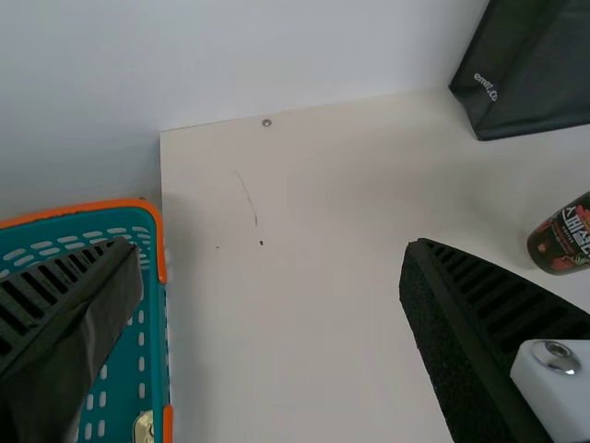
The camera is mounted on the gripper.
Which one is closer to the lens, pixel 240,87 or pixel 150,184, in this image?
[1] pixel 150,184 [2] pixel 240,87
[2]
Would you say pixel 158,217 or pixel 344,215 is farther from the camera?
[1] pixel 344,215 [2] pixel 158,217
[1]
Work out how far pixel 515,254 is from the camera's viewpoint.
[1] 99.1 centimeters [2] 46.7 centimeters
[2]
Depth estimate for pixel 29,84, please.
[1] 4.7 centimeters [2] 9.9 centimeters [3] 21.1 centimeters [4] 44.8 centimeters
[4]
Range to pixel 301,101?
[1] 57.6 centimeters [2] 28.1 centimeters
[1]
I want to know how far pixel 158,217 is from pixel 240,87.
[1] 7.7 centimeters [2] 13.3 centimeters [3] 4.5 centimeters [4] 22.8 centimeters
[4]
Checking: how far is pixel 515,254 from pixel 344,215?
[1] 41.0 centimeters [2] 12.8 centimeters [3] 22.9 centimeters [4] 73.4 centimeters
[3]
